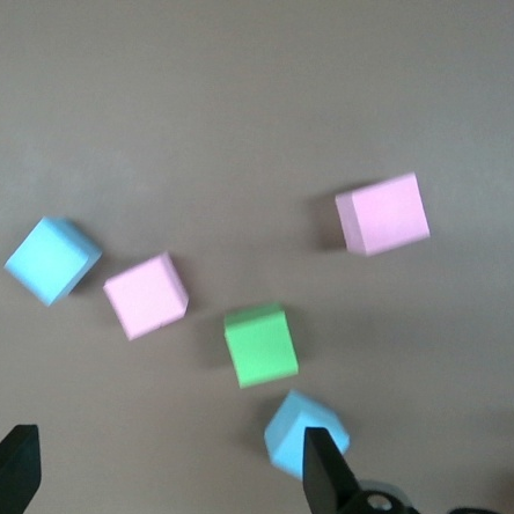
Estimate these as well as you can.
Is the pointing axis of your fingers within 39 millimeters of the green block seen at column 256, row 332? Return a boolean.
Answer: False
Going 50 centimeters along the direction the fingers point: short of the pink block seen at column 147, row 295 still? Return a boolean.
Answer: False
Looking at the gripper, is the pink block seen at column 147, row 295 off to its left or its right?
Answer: Left
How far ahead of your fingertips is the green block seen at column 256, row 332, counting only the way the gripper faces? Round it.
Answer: 28 centimeters
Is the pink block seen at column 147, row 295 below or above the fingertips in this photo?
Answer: Above
